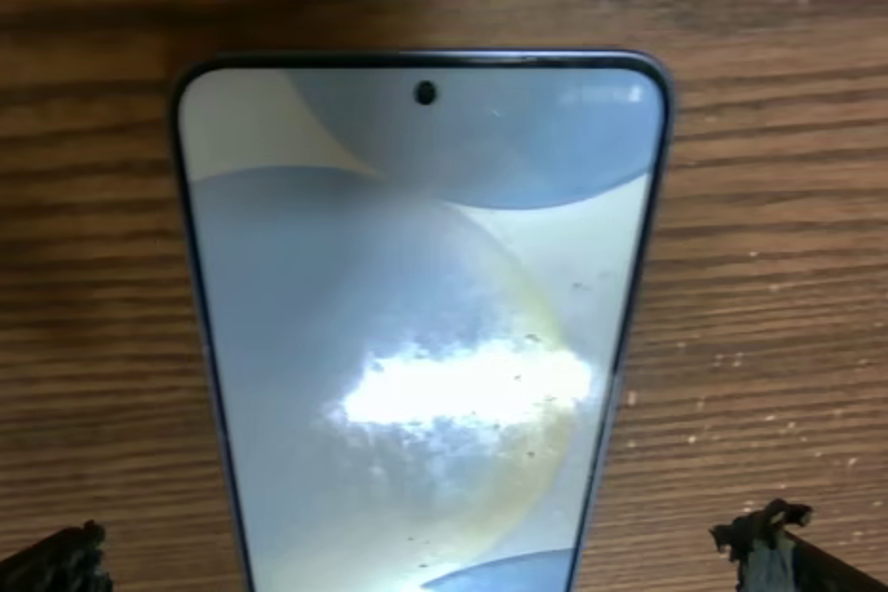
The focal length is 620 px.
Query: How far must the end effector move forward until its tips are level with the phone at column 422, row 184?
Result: 28 mm.
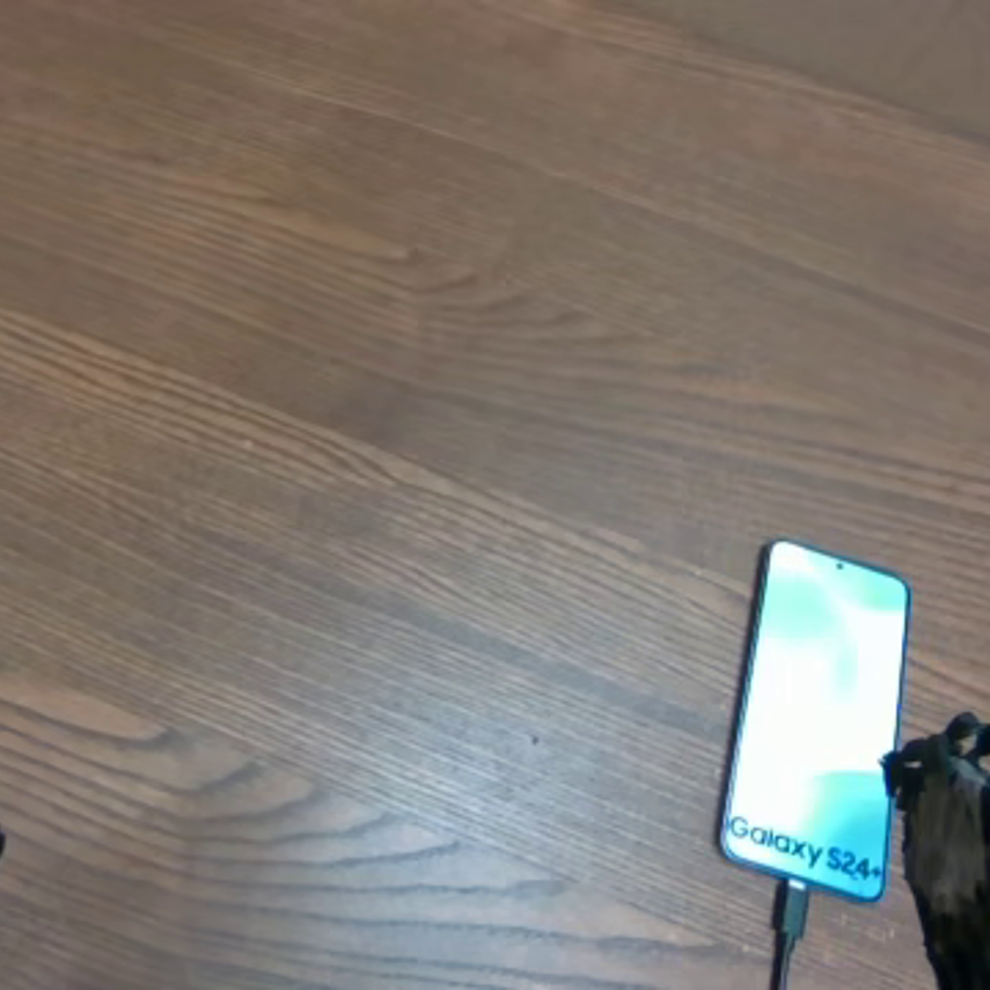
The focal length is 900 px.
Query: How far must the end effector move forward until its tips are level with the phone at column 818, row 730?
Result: 256 mm.
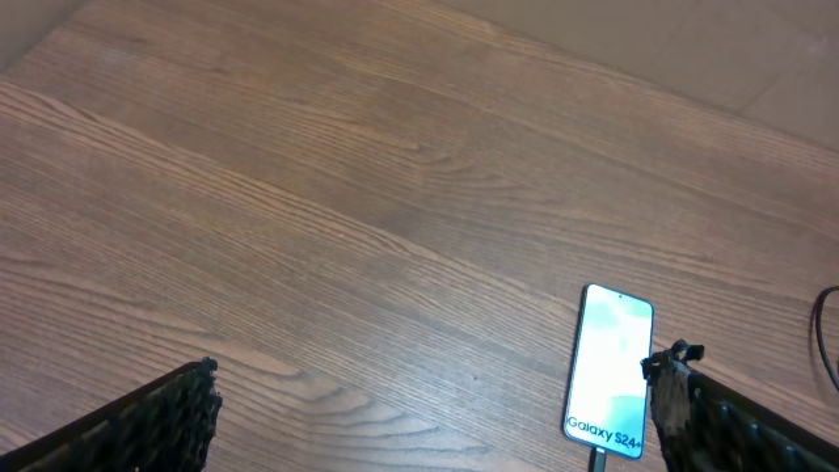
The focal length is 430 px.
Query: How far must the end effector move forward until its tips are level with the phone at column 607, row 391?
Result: 232 mm.
